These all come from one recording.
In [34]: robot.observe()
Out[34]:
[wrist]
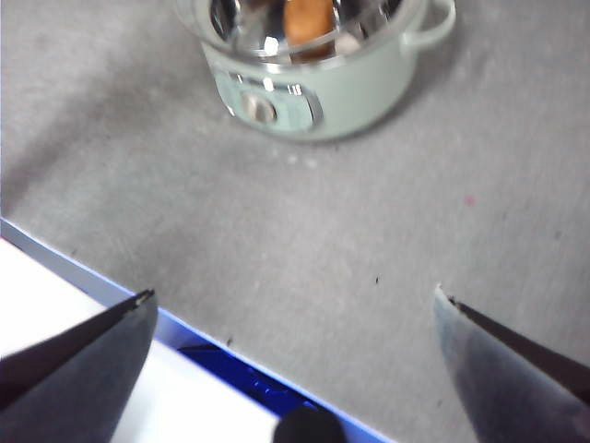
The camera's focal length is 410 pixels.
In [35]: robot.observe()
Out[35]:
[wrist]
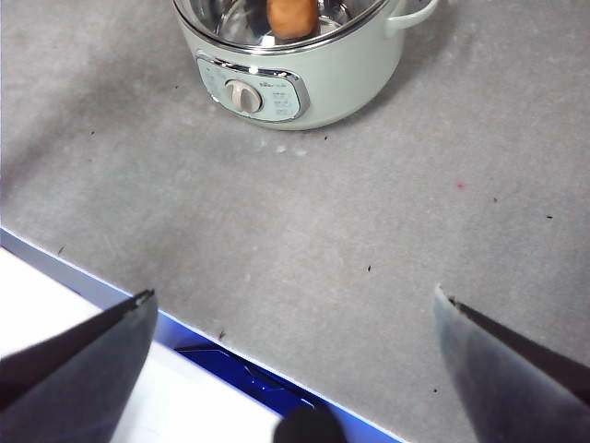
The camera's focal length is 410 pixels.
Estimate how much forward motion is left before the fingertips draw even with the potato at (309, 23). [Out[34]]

Approximately 374 millimetres.

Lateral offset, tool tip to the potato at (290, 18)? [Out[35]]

11 millimetres left, more or less.

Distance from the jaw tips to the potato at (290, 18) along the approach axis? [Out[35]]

Roughly 373 millimetres ahead of the tips.

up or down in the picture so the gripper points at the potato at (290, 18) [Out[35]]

In the picture, up.

